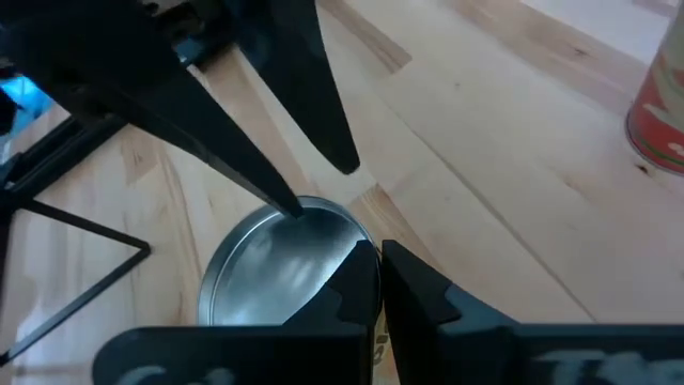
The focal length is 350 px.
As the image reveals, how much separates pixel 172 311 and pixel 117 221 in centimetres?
13.7

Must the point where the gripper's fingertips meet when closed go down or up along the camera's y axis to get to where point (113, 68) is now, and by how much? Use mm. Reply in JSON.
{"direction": "up", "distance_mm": 50}

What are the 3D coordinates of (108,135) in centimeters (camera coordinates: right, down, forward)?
(-29.2, -7.4, 42.2)

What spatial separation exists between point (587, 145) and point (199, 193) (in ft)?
0.996

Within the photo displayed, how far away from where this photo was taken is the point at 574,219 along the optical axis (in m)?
0.191

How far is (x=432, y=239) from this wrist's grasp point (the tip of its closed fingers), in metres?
0.117

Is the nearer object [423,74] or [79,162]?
[423,74]

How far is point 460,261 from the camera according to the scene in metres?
0.205

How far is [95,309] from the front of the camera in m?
0.307

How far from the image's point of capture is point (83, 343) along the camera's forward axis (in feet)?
0.968

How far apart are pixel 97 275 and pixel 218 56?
268 mm

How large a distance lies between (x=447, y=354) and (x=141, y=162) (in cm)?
40.5

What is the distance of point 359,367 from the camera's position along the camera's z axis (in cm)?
3.7

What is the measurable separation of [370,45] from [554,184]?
0.199 m

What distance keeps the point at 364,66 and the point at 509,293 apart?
0.712 ft

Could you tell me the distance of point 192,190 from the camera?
323 mm

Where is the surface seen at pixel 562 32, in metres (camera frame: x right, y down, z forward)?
(0.155, -0.116, 0.244)

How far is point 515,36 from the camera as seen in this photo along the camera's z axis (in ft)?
0.846

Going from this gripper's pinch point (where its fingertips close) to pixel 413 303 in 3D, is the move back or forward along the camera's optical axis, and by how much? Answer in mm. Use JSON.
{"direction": "back", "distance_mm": 38}

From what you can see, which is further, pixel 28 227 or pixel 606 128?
pixel 28 227

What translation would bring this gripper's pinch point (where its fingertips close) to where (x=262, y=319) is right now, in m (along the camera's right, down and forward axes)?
(-0.041, 0.027, 0.019)

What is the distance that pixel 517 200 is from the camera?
208mm

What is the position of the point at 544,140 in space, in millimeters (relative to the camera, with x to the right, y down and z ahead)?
(125, -35, 216)

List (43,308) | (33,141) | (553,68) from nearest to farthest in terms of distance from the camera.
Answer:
(553,68), (43,308), (33,141)

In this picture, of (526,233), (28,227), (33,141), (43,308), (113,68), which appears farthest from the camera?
(33,141)

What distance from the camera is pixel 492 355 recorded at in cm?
4.2

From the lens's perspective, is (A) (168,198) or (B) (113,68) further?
(A) (168,198)
